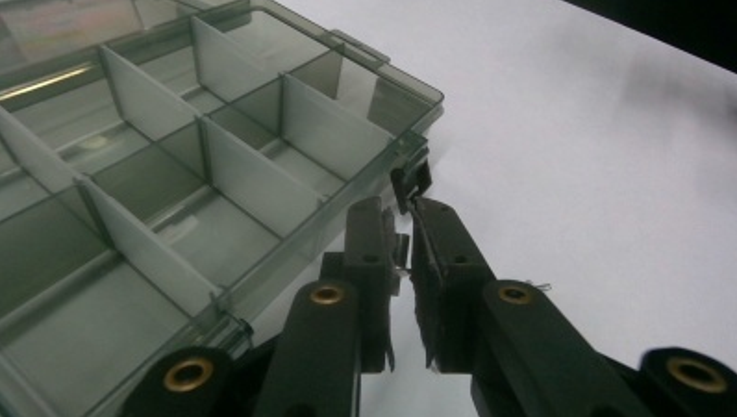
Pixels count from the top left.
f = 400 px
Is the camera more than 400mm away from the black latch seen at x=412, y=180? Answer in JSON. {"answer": false}
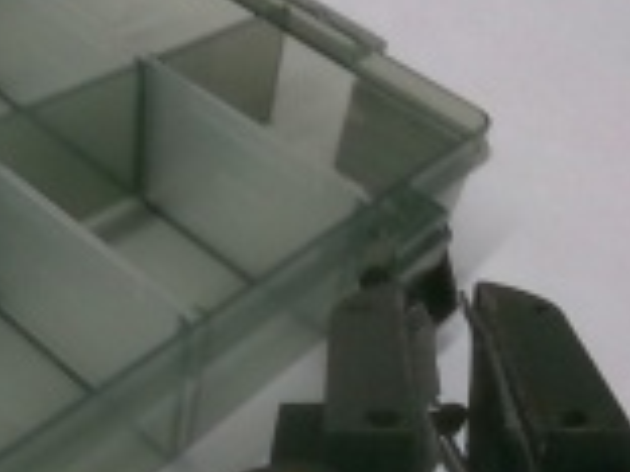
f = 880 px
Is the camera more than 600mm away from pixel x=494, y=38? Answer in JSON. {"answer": false}
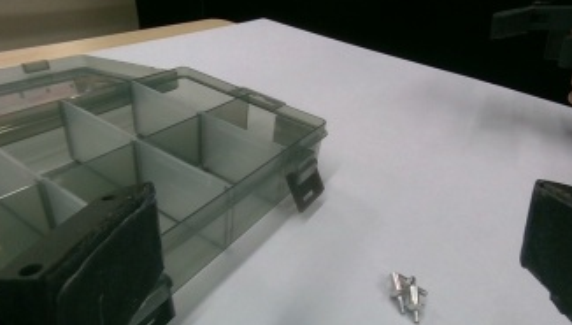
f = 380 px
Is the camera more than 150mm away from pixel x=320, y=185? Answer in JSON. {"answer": true}
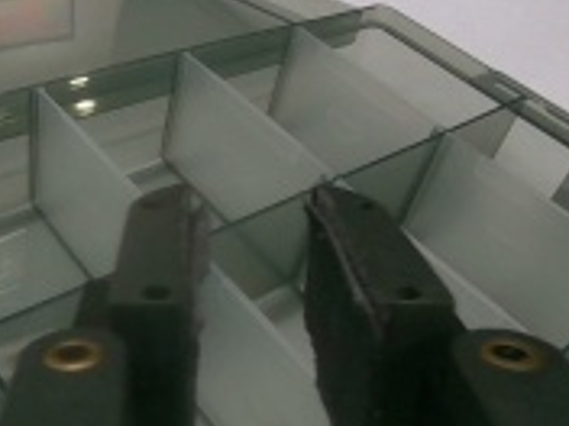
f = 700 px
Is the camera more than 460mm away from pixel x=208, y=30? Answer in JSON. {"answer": false}
